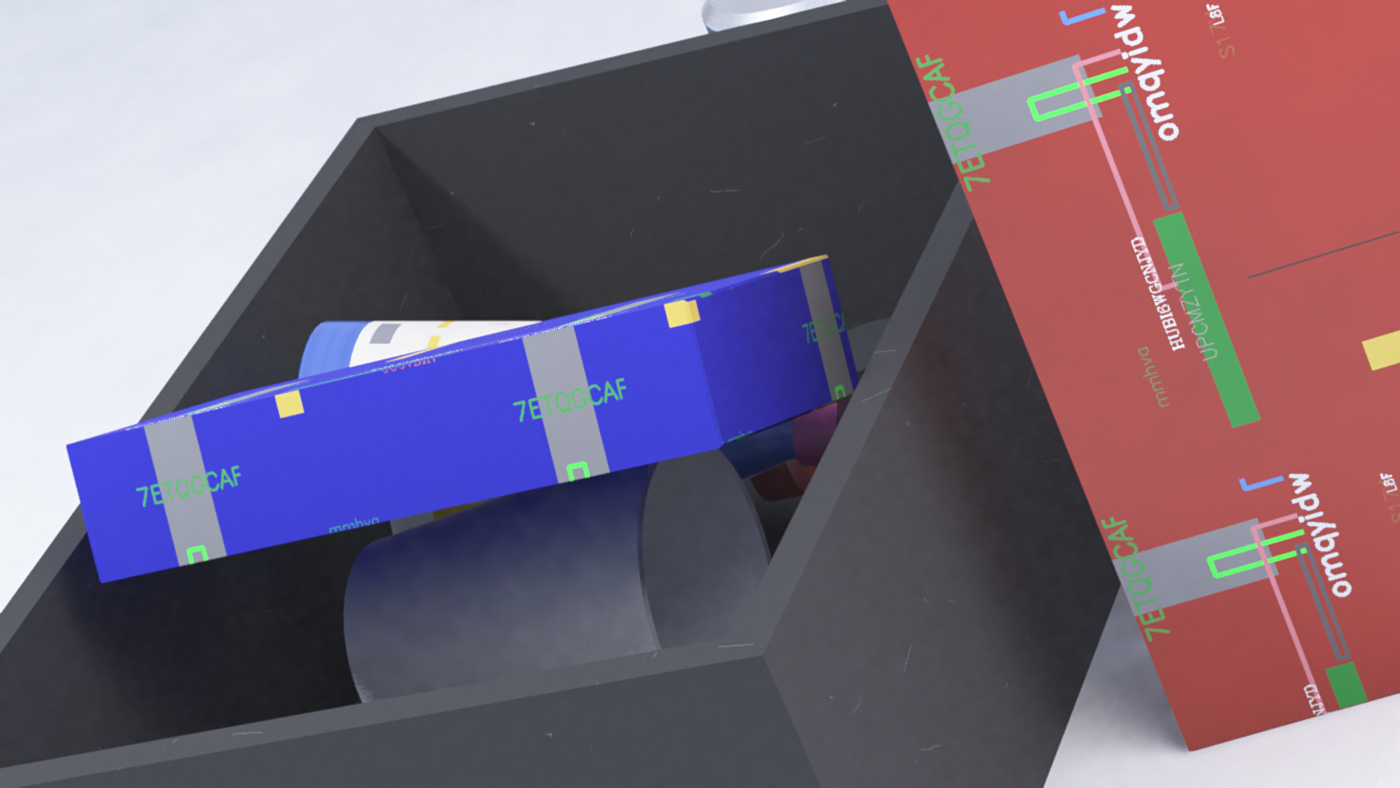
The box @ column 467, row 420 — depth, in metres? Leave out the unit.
1.24
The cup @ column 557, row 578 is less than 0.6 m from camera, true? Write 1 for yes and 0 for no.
0
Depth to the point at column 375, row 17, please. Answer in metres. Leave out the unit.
1.99
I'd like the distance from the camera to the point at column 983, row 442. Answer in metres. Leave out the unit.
1.26
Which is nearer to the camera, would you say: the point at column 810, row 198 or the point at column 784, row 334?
point at column 784, row 334
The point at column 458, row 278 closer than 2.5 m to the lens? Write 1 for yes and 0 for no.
1
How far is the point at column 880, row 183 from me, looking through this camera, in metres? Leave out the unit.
1.47
